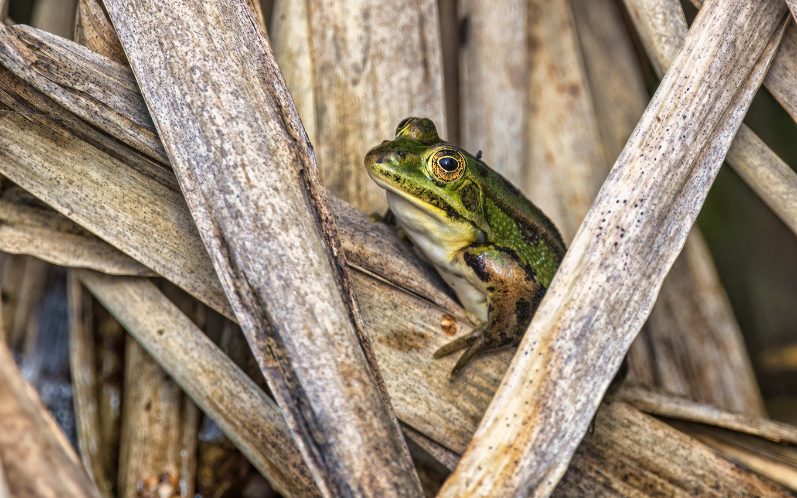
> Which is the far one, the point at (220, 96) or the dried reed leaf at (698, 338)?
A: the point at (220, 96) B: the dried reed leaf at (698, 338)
B
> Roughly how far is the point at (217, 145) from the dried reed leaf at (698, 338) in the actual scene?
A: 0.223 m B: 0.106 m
B
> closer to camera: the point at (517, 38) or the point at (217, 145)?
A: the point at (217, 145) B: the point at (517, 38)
A
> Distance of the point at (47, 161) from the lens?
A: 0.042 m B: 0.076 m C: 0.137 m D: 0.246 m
B
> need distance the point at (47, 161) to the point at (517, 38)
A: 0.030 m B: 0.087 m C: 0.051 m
B
